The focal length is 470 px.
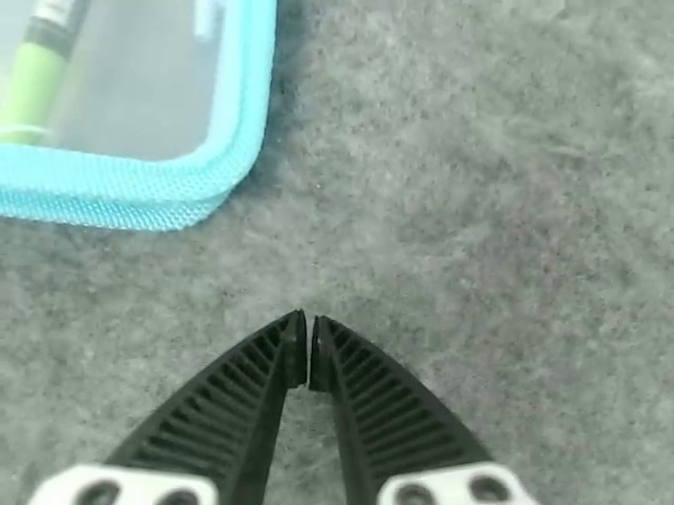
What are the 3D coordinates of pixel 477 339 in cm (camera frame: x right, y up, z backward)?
(3.9, -2.6, -14.2)

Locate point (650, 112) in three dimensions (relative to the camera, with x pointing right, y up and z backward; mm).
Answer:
(101, 47, -159)

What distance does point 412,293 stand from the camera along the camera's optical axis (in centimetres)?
14.1

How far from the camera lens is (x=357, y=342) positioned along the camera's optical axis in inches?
4.53

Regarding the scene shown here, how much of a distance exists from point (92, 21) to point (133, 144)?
38 mm

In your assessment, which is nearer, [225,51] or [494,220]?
[225,51]

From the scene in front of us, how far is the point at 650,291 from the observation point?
15.3 centimetres

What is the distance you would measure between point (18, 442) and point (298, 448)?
73 mm

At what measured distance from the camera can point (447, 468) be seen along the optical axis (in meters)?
0.078

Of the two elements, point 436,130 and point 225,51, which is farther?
point 436,130

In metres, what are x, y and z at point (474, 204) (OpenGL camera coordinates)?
(0.039, 0.015, -0.146)

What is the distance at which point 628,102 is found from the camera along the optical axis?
158mm

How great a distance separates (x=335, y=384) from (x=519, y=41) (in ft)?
0.406

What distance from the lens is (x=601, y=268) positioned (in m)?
0.151

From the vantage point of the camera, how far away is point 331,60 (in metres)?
0.144

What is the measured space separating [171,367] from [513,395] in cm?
9.9

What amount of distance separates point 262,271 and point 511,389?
82 mm

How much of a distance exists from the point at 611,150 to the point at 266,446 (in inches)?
5.45

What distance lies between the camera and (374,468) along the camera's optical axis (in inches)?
3.13

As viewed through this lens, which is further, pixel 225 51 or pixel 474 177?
pixel 474 177

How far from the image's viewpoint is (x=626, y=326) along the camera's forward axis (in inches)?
5.93
